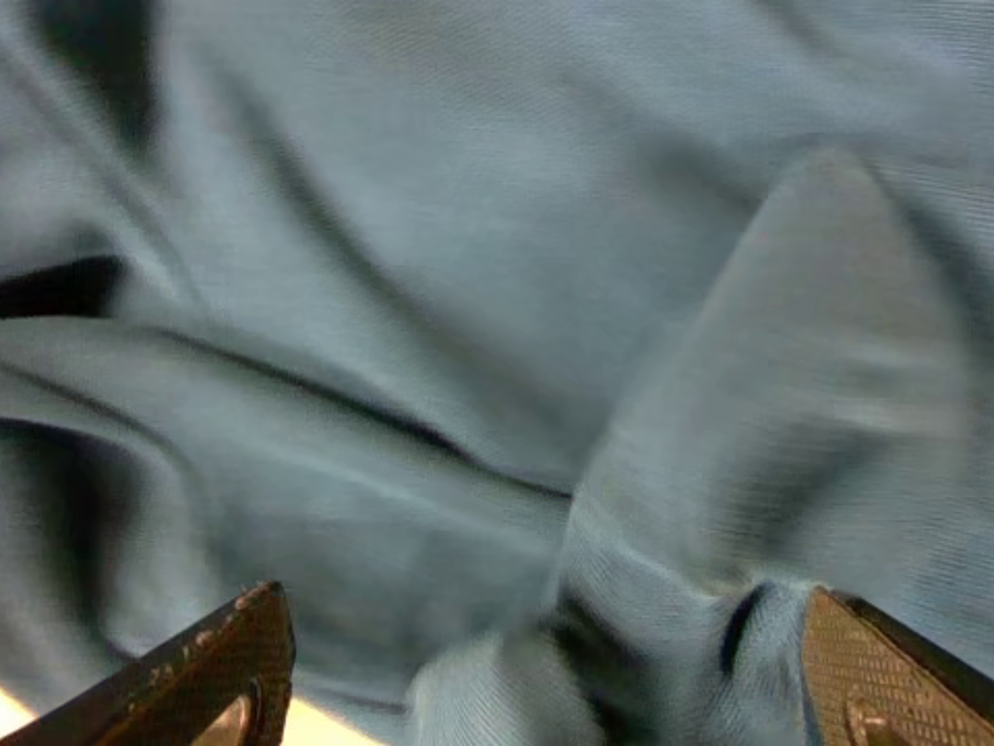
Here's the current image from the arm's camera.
Give the distance from the end effector fingertips to the fabric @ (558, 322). A rough figure will do. -> 3 inches
